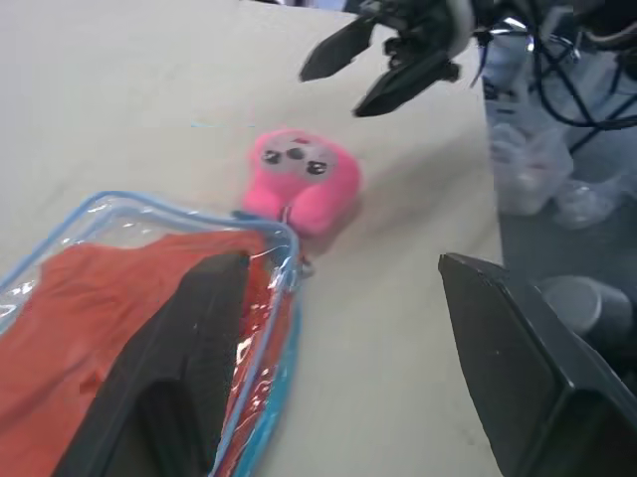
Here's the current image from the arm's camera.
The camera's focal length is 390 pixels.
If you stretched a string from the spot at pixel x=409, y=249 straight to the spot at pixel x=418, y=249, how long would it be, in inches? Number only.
0.3
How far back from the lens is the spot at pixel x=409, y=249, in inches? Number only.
11.5
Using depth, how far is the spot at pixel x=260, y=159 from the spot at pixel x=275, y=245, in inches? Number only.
3.9
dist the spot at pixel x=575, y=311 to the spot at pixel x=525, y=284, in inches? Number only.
14.5
